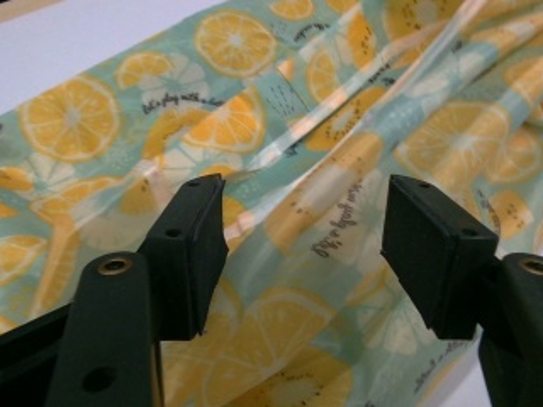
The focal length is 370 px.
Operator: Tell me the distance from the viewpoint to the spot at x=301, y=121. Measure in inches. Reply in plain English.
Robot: The camera is separated from the spot at x=301, y=121 by 7.9 inches.
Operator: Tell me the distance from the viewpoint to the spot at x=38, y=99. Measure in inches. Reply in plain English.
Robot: The camera is separated from the spot at x=38, y=99 by 8.2 inches.
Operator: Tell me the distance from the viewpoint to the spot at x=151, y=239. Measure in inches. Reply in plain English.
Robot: The camera is separated from the spot at x=151, y=239 by 2.9 inches.
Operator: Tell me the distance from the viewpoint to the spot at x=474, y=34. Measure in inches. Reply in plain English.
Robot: The camera is separated from the spot at x=474, y=34 by 6.4 inches.
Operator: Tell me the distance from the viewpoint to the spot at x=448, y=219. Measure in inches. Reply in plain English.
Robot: The camera is separated from the spot at x=448, y=219 by 3.1 inches.
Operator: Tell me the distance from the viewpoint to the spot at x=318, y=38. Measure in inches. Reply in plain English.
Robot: The camera is separated from the spot at x=318, y=38 by 7.9 inches.
